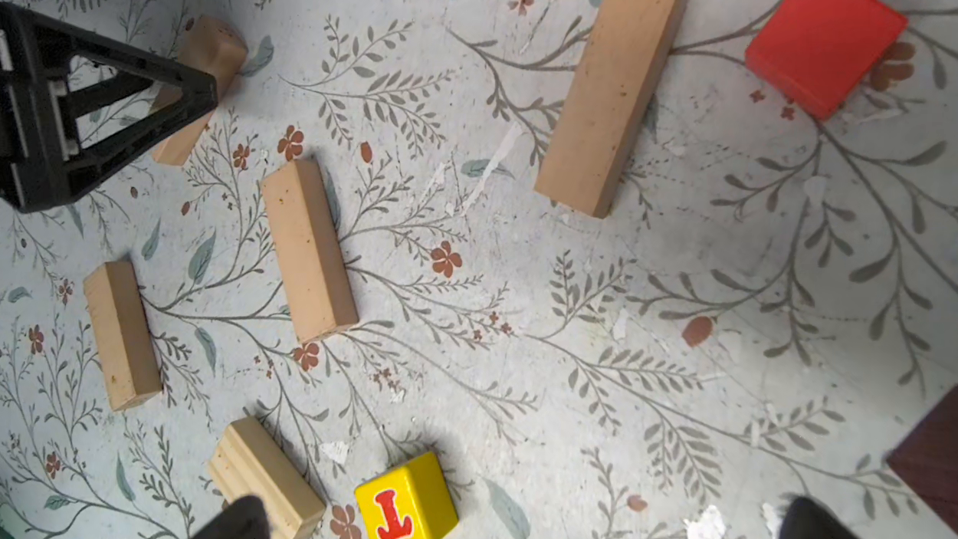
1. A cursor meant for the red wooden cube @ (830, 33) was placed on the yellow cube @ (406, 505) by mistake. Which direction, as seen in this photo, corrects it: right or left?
right
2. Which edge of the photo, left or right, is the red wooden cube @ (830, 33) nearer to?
right
